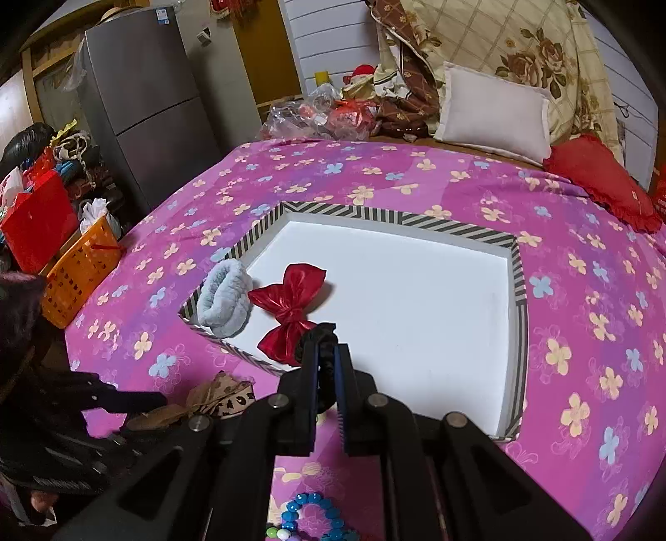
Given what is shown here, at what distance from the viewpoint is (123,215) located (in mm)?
989

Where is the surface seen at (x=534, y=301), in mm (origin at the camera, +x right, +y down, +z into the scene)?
(234, 18, 207)

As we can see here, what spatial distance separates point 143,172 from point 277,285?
1192 mm

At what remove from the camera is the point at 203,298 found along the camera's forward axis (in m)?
0.24

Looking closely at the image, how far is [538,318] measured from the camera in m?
0.19

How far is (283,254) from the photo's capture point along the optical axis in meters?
0.34

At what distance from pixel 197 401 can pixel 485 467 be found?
230mm

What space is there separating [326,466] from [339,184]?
1.469 ft

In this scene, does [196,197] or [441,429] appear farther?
[196,197]

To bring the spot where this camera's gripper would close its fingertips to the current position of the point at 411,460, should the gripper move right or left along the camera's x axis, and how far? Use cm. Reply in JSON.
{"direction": "right", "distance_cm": 2.1}

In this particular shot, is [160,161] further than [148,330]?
Yes

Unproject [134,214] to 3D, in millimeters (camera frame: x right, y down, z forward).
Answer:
(-1005, -382, 1065)

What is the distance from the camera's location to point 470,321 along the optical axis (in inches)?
8.37

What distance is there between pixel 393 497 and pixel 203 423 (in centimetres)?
5.7

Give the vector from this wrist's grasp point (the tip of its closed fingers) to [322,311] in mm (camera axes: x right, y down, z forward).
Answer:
(0, -10, 129)

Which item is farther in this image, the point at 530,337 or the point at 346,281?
the point at 346,281

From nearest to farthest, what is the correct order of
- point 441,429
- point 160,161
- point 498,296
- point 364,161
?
1. point 441,429
2. point 498,296
3. point 364,161
4. point 160,161

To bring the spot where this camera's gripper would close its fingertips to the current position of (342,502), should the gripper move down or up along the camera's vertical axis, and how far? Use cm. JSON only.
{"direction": "down", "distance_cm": 12.1}

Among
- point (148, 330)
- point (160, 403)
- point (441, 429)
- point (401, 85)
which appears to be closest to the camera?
point (441, 429)

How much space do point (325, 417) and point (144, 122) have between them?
4.564 feet

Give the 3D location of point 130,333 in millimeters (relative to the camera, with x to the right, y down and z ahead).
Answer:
(-282, 73, 295)

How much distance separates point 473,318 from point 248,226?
1.150 feet

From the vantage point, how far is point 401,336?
8.69 inches

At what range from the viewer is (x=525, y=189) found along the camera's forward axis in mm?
334

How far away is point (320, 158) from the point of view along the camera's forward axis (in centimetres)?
58.9

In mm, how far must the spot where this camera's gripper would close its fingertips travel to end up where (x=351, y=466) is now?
103

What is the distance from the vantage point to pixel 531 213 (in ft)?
1.00
